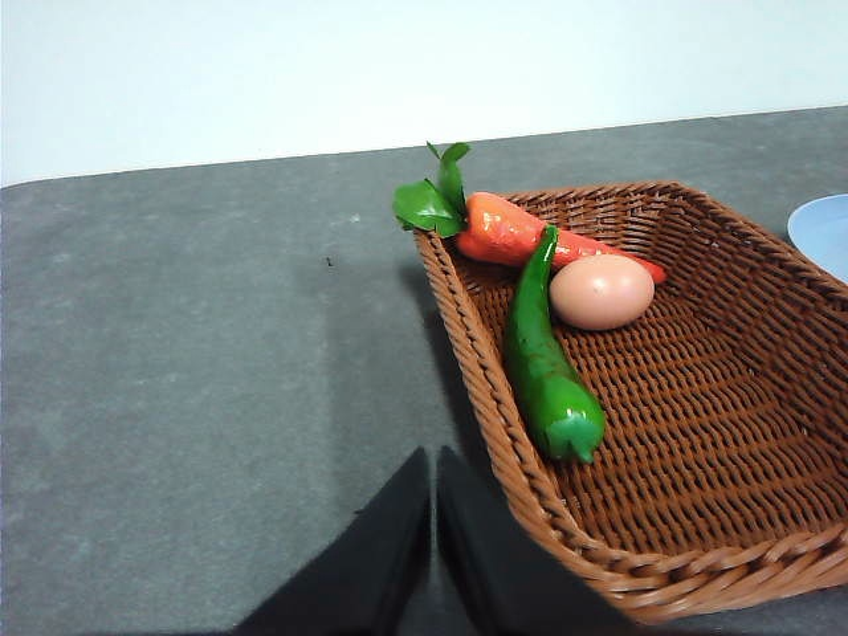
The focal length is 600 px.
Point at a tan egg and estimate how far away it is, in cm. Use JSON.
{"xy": [603, 293], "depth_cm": 33.7}
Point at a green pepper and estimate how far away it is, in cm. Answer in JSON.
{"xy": [542, 359], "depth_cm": 28.9}
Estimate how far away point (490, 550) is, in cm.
8.2
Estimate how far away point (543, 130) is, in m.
0.774
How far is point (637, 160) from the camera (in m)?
0.670
